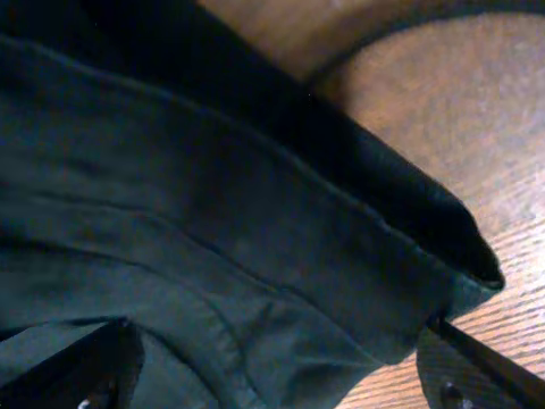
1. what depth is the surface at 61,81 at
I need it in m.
0.127
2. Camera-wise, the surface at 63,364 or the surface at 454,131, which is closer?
surface at 63,364
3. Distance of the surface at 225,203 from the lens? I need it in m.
0.129
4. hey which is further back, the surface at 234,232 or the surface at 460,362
surface at 234,232
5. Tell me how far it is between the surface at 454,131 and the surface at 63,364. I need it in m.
0.112
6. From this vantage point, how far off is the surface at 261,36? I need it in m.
0.114
